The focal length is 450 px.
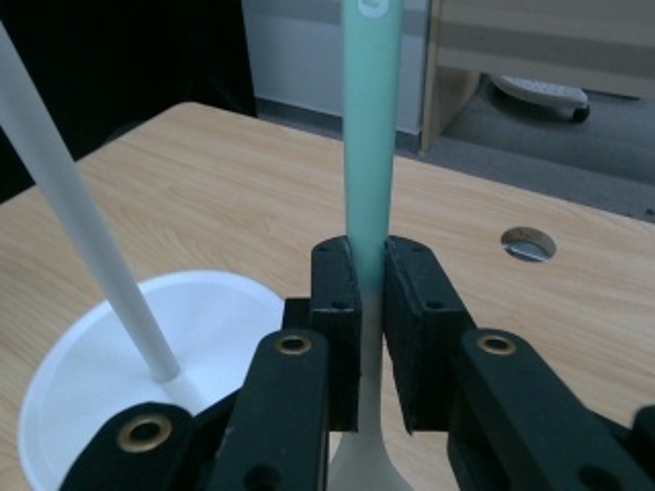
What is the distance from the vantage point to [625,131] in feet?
5.344

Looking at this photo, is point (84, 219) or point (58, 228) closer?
point (84, 219)

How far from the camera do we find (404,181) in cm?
50.9

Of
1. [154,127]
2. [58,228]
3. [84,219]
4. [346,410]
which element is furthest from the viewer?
[154,127]

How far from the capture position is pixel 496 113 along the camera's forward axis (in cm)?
178.1

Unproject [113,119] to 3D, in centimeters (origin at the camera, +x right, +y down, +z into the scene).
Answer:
(-78.5, -46.3, 162.7)

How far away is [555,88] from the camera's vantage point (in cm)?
162.2

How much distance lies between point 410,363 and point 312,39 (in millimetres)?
1691

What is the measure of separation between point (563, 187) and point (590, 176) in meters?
0.116

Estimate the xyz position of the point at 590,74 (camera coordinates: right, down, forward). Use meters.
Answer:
(0.708, -0.461, 1.187)

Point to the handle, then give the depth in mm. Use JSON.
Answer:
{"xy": [371, 134], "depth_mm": 86}

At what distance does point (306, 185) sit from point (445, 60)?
107.8 cm

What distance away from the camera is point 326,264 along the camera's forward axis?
0.090 metres

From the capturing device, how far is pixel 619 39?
3.625 ft

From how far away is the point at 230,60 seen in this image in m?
1.492

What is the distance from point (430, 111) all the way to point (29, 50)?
1264 millimetres

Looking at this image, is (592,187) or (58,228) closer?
(58,228)

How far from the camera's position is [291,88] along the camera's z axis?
177.7cm
